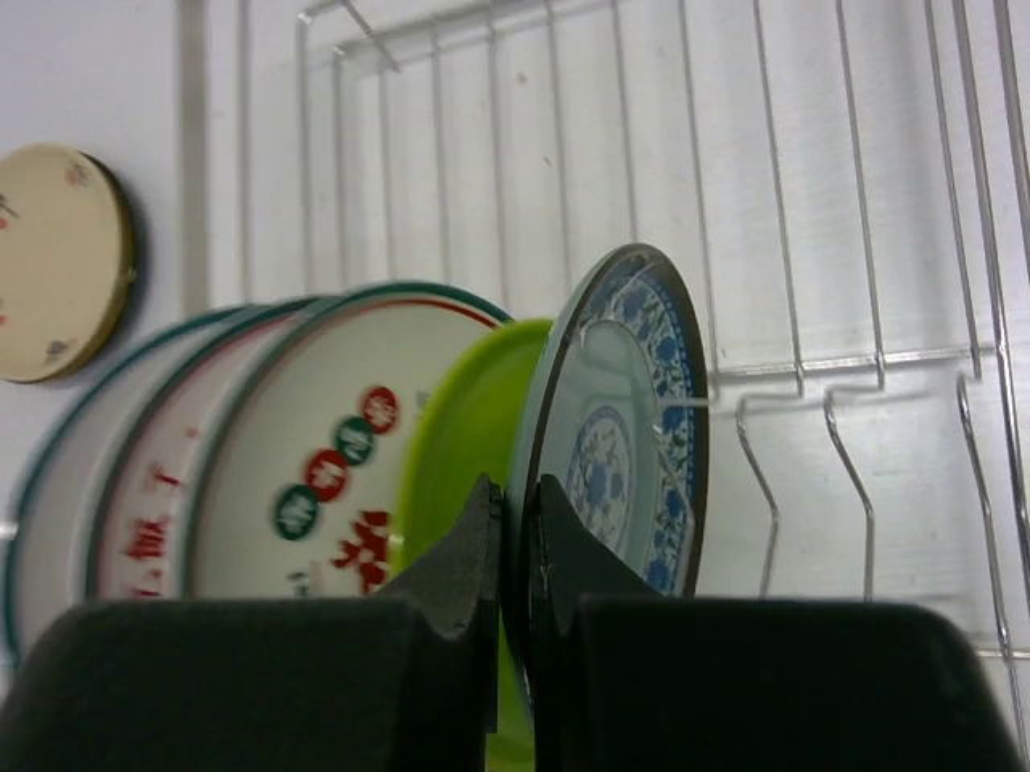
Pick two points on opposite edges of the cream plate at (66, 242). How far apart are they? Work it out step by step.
True size ≈ 14.2 cm
Edge pixels: (66, 148), (66, 372)
Apparent size = 372 - 148 = 224 px
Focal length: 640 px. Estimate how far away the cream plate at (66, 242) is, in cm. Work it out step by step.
Depth = focal length × true size / apparent size = 640 × 14.2 / 224 = 40.6 cm
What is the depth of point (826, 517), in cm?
25.6
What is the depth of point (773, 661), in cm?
3.2
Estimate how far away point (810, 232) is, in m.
0.269
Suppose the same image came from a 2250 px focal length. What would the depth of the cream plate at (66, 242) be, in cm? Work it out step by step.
Depth = focal length × true size / apparent size = 2250 × 14.2 / 224 = 142.6 cm
